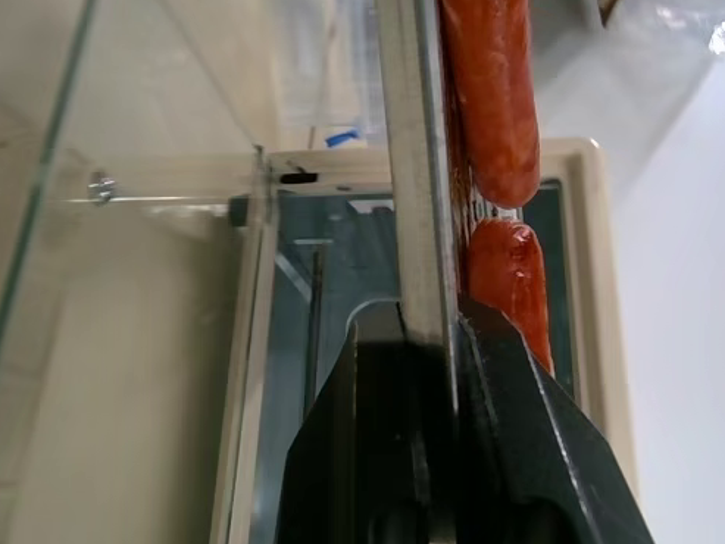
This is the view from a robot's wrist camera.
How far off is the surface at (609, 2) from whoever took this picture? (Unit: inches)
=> 33.5 in
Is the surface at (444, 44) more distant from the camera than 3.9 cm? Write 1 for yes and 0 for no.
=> 1
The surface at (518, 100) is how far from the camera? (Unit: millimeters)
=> 102 mm
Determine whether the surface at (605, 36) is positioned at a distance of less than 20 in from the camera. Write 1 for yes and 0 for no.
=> 0
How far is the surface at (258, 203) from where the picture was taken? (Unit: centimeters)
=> 27.8 cm
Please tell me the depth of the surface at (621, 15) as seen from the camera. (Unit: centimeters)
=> 89.0 cm
